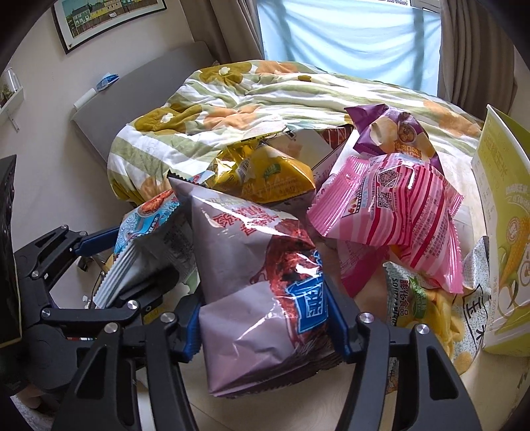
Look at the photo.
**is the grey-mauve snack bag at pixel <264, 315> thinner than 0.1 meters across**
Yes

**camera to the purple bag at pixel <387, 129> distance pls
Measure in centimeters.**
The depth is 16.4 centimeters.

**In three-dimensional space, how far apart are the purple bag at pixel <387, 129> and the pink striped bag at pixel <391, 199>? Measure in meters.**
0.120 meters

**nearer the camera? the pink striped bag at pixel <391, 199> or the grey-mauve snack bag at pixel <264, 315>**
That would be the grey-mauve snack bag.

